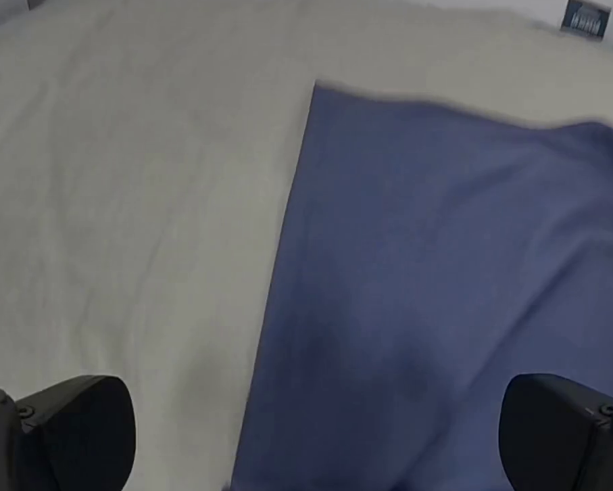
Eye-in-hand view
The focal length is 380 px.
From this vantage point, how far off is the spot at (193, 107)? Approximately 40.4 cm.
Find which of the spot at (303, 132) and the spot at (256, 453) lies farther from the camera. That's the spot at (303, 132).
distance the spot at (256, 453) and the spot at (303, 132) roughly 29.9 cm
